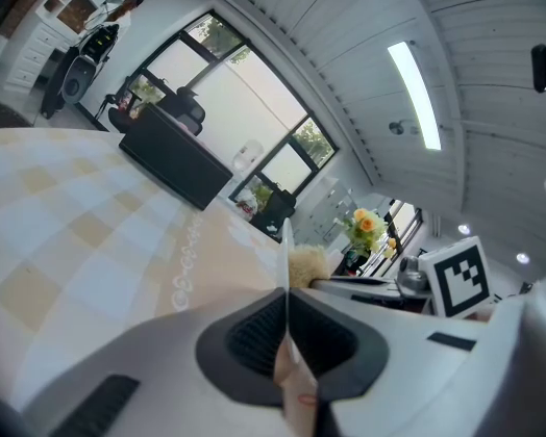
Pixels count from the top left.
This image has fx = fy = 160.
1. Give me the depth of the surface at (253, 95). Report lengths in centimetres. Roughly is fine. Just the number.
213
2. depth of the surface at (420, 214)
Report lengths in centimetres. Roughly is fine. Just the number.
311
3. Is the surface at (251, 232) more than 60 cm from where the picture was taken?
no
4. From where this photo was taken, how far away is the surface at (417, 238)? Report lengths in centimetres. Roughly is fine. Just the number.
313
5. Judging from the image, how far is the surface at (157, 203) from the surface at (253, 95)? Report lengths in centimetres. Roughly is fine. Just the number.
275
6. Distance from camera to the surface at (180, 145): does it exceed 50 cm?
no
